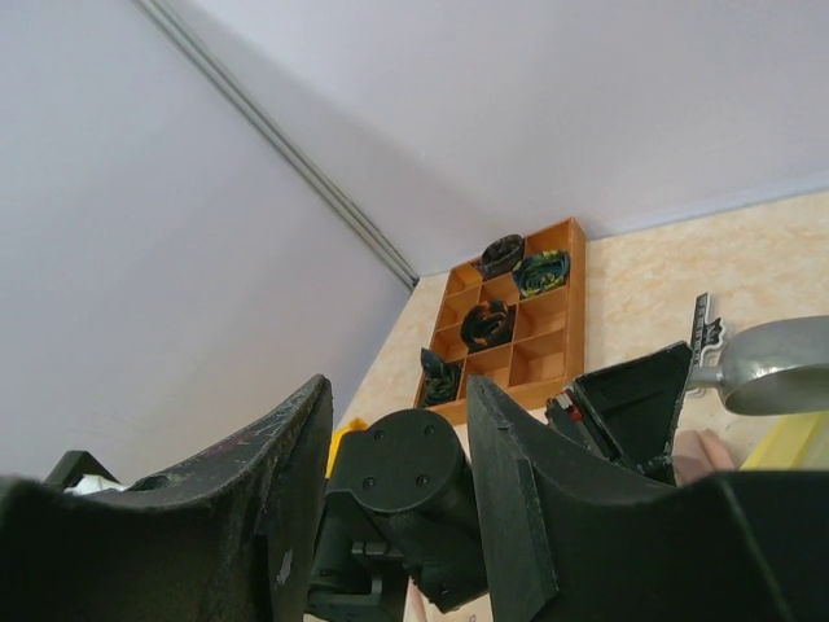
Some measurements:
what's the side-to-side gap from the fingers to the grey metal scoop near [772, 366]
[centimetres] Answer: 20.2 right
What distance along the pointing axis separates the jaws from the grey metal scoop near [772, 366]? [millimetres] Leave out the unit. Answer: 76
